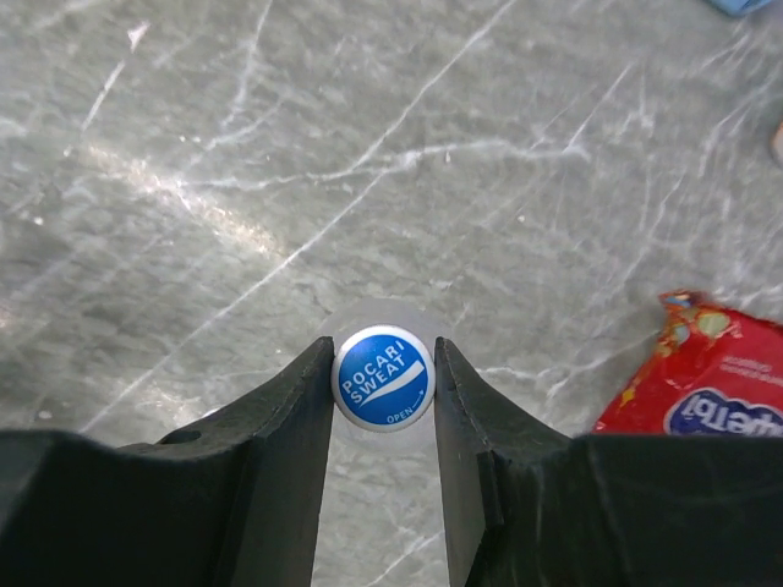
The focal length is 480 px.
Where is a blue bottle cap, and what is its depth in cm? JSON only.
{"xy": [384, 367], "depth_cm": 13.3}
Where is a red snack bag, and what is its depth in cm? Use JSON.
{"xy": [711, 379], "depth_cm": 33.7}
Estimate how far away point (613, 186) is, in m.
0.40
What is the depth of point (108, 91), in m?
0.36
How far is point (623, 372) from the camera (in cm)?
38.7
